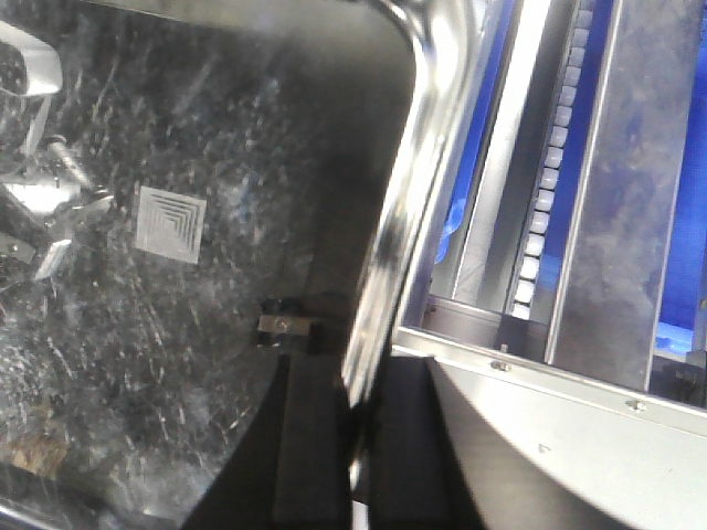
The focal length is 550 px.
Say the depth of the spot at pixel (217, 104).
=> That's 18.0 cm.
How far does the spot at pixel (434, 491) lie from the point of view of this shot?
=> Depth: 7.3 cm.
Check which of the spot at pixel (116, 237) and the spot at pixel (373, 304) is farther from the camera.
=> The spot at pixel (116, 237) is the farther one.
